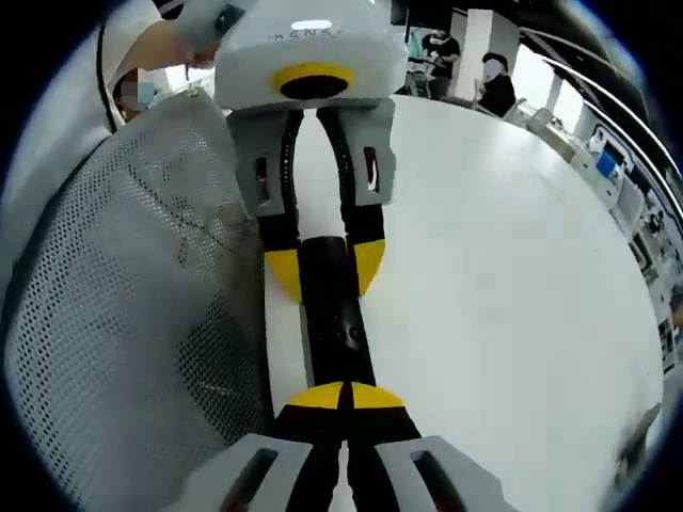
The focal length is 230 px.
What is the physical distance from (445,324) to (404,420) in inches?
4.27

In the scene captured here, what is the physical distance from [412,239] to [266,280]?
0.440ft

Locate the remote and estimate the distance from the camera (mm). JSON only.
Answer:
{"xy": [333, 309], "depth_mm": 149}

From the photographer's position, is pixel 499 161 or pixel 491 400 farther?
pixel 499 161

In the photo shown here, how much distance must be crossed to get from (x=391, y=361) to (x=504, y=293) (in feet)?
0.421

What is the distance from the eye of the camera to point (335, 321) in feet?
0.474

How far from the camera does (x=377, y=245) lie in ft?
0.461

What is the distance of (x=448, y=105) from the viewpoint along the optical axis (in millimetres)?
562

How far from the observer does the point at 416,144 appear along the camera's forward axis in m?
0.318

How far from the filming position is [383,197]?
12.6 centimetres

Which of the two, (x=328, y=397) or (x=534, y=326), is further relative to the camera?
(x=534, y=326)

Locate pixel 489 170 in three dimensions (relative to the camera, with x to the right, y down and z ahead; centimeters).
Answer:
(25.2, -17.8, 29.8)

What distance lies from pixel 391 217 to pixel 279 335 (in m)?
0.151

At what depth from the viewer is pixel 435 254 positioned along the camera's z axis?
19.3 cm

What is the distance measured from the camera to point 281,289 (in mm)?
170

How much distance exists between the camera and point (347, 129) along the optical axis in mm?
102

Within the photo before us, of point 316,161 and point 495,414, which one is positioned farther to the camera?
point 316,161

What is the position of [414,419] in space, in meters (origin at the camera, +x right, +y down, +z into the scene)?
(0.047, 0.096, 0.121)
